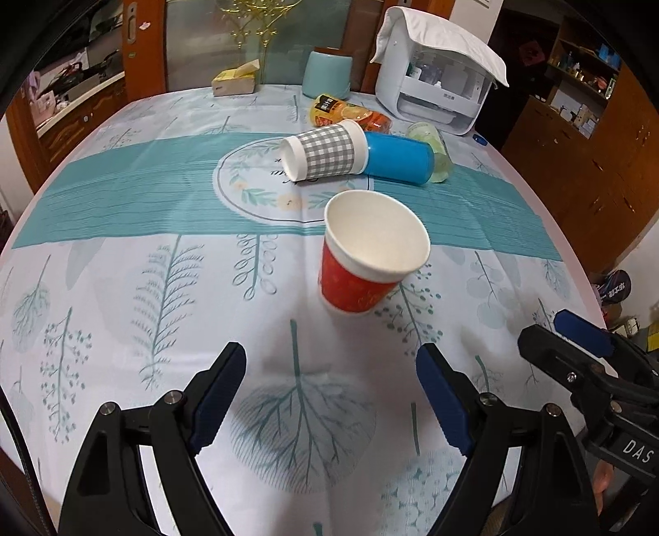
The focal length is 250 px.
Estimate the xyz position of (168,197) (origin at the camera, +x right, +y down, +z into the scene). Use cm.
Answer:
(-18.4, -9.5, 24.1)

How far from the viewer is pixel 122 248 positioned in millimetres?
195

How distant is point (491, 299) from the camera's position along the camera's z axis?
240mm

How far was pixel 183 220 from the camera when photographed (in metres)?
0.226

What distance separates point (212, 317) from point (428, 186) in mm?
330

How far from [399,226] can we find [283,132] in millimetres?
300

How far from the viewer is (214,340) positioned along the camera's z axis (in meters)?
0.170

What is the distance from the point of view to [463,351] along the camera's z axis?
7.84 inches

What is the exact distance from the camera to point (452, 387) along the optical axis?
3.06 inches

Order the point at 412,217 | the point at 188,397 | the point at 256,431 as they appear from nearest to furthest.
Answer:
the point at 188,397 → the point at 256,431 → the point at 412,217

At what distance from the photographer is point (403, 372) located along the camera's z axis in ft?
0.596

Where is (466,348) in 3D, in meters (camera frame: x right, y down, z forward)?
(0.127, 0.063, 0.202)

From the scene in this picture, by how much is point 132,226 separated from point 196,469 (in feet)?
0.866

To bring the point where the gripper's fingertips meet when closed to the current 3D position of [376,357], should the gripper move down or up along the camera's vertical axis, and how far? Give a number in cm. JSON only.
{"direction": "down", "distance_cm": 2.5}

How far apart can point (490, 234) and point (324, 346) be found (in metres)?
0.290

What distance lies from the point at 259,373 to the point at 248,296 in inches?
2.45

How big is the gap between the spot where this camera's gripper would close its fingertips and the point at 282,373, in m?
0.057

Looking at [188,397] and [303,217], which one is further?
[303,217]

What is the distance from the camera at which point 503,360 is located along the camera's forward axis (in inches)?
7.87

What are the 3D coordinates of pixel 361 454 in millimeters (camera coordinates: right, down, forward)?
(23, 119, 143)

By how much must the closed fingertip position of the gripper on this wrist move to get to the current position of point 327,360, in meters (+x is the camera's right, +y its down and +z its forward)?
(0.000, 0.024, 0.048)

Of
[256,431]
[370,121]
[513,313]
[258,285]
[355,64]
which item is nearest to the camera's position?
[256,431]

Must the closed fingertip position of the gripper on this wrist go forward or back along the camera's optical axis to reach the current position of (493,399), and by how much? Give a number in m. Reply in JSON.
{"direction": "back", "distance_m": 0.063}

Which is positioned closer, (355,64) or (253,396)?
(253,396)

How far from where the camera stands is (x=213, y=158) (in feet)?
0.956

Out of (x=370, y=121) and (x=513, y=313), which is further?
(x=370, y=121)

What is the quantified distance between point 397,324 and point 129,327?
0.225 meters
